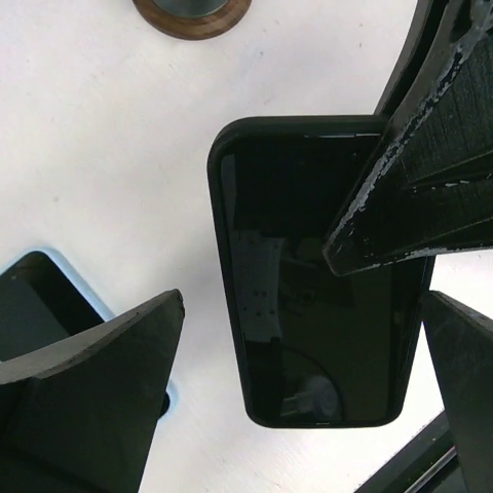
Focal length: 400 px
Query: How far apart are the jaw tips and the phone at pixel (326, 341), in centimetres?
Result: 2.2 cm.
